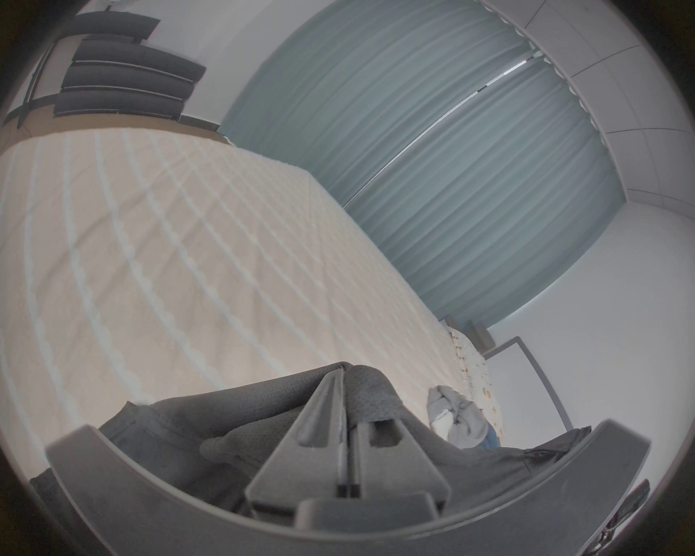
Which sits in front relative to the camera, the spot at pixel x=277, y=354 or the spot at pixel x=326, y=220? The spot at pixel x=277, y=354
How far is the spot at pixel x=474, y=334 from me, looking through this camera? 1463 millimetres
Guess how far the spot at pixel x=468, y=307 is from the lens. 1539 millimetres
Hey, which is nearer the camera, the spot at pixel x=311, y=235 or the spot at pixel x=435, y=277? The spot at pixel x=311, y=235
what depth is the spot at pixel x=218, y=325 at 213 millimetres
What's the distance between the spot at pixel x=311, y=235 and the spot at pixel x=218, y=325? 424 millimetres
